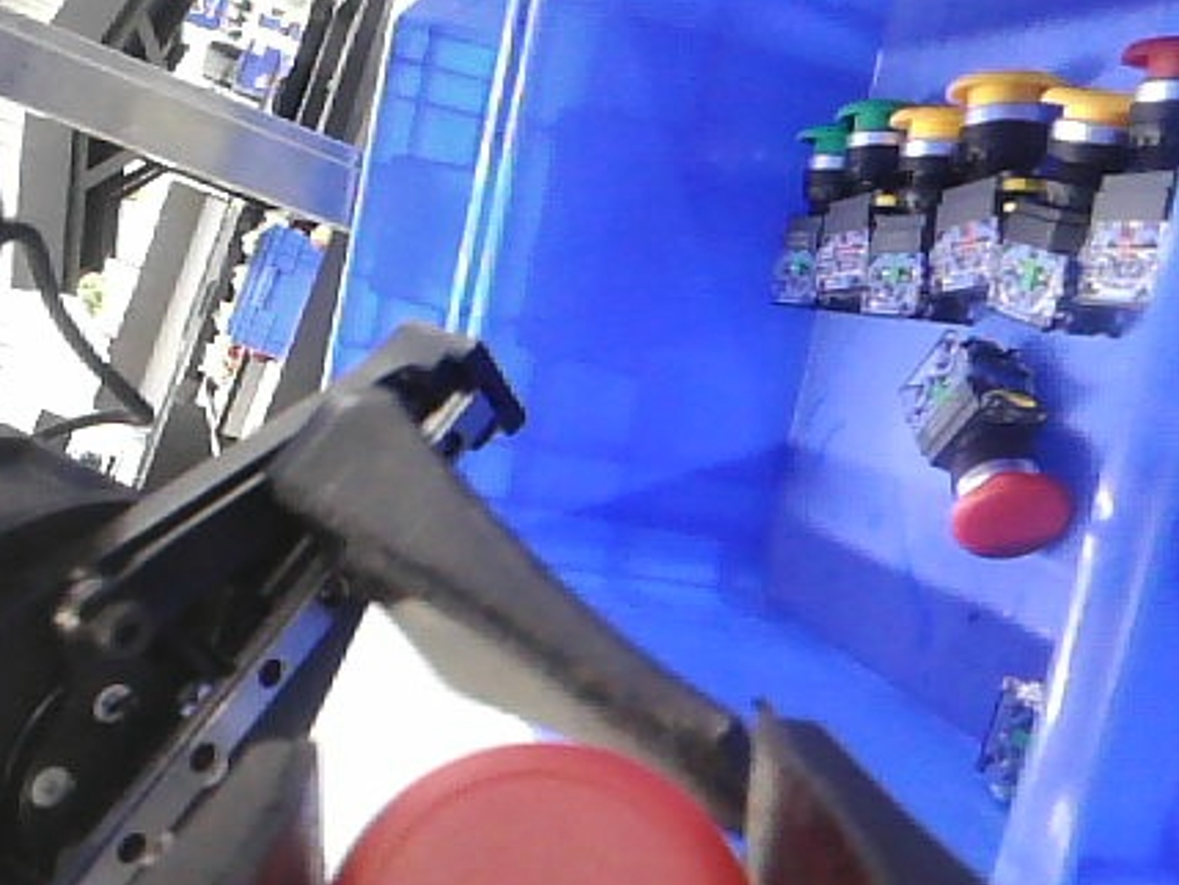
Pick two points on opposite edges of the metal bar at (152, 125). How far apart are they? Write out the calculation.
Physical size ≈ 6.1 cm
Edges: (142, 152), (172, 78)
Size in pixels = √((172 − 142)² + (152 − 78)²) = 80 px
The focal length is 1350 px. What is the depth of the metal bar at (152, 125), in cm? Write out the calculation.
Depth = focal length × physical size ÷ size in pixels = 1350 × 6.1 ÷ 80 = 102.9 cm
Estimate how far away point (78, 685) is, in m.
0.181
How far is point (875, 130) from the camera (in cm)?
53.7
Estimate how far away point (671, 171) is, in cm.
59.6
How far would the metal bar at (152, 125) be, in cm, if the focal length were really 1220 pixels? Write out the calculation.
Depth = focal length × physical size ÷ size in pixels = 1220 × 6.1 ÷ 80 = 93.0 cm
